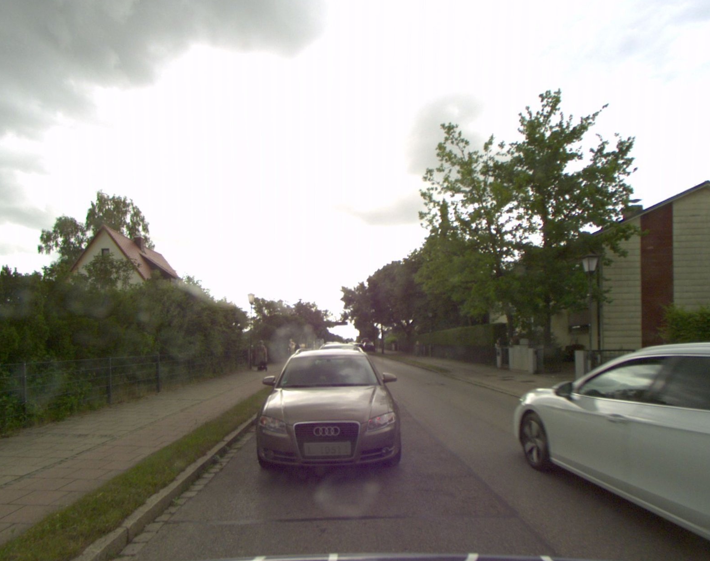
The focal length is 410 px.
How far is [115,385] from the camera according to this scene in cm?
911

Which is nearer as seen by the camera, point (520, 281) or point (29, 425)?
point (29, 425)

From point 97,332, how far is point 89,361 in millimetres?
767

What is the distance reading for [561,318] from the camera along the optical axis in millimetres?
24623

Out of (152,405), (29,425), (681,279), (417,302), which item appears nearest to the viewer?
(29,425)

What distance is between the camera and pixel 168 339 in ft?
43.5

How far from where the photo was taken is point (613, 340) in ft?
66.5

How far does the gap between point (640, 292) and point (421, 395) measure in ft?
47.7

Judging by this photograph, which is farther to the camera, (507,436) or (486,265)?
(486,265)

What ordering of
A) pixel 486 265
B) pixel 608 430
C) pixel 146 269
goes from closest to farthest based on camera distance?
pixel 608 430, pixel 486 265, pixel 146 269

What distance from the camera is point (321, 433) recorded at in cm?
406

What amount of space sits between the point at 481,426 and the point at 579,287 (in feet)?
41.0

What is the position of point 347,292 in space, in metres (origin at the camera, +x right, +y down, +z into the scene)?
(-1.18, 2.00, 61.84)

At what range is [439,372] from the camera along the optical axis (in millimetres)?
20654

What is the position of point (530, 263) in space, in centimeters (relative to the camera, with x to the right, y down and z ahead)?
(885, -72, 2196)

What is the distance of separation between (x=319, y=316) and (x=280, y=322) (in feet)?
104

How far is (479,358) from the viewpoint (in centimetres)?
2432

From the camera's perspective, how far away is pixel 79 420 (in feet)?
24.4

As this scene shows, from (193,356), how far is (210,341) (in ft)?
6.60

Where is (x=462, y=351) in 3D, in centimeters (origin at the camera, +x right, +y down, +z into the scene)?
(722, 491, 2793)

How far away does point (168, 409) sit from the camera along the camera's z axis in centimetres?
916

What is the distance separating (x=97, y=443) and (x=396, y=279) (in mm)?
51623

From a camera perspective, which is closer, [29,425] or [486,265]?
[29,425]
